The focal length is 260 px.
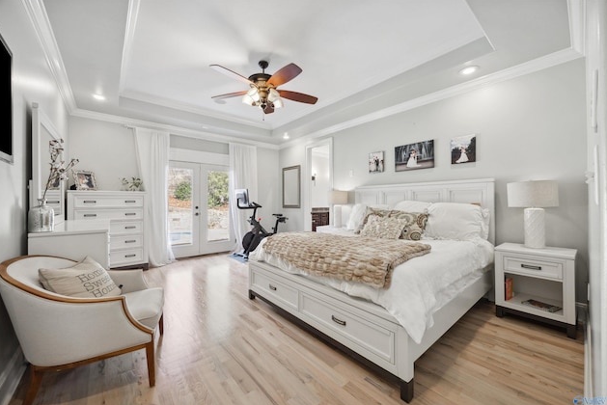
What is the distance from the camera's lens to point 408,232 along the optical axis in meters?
2.83

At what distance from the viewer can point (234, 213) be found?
5.66m

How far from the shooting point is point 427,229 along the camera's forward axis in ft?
9.86

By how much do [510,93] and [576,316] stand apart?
2364mm

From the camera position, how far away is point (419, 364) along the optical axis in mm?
1881

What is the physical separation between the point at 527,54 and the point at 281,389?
368 cm

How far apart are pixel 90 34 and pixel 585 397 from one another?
4.43 metres

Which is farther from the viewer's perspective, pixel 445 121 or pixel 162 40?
pixel 445 121

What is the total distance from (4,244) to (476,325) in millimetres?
3730

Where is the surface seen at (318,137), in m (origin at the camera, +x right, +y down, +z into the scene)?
(0.32, -1.35, 5.35)

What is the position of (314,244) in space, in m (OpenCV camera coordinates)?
(0.10, 0.39, 2.41)

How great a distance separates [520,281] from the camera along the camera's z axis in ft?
9.24

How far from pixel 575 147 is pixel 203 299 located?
4.25 metres

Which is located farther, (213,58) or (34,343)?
(213,58)

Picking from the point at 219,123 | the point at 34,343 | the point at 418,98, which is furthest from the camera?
the point at 219,123

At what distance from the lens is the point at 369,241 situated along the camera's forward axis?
2535 mm

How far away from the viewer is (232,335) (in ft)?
7.45

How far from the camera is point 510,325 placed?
241 cm

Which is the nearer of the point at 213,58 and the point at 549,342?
the point at 549,342

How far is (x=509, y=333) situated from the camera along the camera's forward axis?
2276 millimetres

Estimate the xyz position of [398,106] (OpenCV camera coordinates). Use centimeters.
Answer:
(143, -144, 387)

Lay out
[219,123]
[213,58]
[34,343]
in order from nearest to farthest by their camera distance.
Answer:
[34,343], [213,58], [219,123]

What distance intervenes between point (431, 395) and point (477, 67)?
10.3 ft
